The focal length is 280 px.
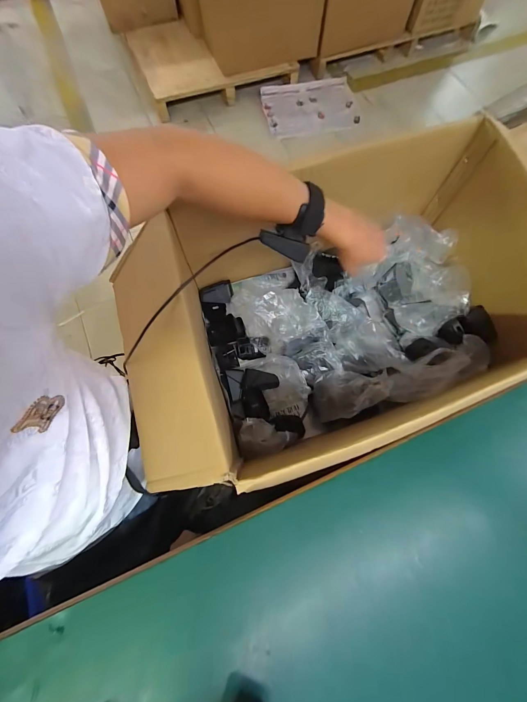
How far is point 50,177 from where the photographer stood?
0.612 feet

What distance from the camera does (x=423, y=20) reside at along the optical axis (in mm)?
1705

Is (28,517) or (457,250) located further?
(457,250)

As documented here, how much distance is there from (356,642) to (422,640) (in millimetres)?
102

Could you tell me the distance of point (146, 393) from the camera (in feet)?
1.320

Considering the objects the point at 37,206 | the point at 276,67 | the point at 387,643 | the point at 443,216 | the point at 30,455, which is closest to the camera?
the point at 37,206

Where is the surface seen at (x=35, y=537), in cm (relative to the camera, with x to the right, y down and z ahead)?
(-25.2, 20.6, 31.3)

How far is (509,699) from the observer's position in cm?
32.1

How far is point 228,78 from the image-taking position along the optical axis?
163.2 centimetres

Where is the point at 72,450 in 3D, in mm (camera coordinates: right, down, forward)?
(-218, 114, 325)

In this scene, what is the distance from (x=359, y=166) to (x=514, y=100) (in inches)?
39.23

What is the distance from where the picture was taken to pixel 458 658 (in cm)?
37.8

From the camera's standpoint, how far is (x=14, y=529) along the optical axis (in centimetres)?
29.5

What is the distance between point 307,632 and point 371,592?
0.133 m

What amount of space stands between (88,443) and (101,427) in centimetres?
2.4

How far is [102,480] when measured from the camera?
351mm

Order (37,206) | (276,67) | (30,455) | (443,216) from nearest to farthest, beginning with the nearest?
1. (37,206)
2. (30,455)
3. (443,216)
4. (276,67)

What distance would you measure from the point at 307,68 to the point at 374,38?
0.406 meters

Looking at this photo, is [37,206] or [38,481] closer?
[37,206]

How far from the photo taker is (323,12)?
1.507 m

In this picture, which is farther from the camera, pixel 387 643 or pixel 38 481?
pixel 387 643

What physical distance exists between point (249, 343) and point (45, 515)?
1.270 ft

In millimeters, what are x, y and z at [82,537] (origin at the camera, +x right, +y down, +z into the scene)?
(-228, 235, 358)
